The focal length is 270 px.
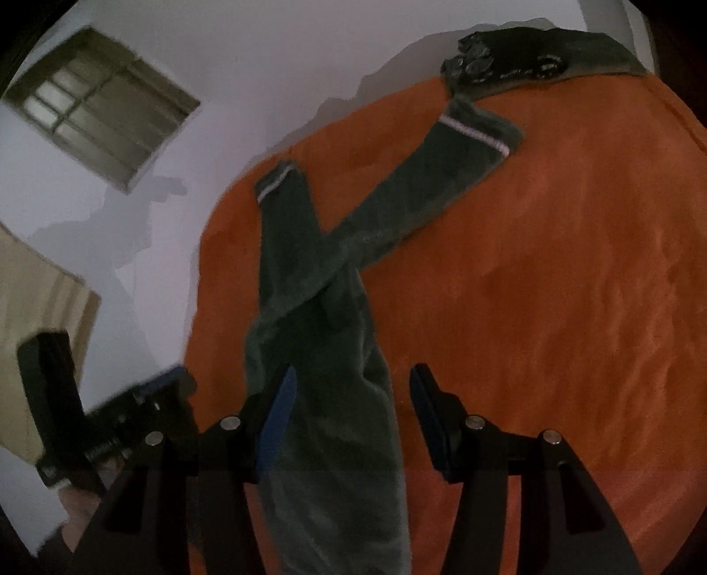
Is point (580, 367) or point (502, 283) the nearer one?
point (580, 367)

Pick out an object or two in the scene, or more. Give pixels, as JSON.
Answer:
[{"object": "window", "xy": [102, 111]}]

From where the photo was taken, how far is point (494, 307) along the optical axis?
15.8 cm

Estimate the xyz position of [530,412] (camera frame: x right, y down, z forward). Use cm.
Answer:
(10.0, 6.4, 12.1)

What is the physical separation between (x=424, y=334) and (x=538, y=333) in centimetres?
7.8

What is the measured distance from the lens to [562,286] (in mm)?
132

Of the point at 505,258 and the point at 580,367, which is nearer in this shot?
the point at 580,367

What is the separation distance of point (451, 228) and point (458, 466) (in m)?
0.169

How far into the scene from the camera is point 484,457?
0.062 meters

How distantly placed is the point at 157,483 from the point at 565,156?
0.299 metres

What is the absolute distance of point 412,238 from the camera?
21.1cm

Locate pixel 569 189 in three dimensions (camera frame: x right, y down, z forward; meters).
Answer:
(0.159, -0.081, 0.141)

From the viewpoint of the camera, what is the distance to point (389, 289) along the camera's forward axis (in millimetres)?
211

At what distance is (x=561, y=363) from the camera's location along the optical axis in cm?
11.9

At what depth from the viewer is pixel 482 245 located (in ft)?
0.571

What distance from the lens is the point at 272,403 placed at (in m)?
0.093

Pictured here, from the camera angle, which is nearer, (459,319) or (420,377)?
(420,377)

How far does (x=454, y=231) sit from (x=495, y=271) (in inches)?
1.79
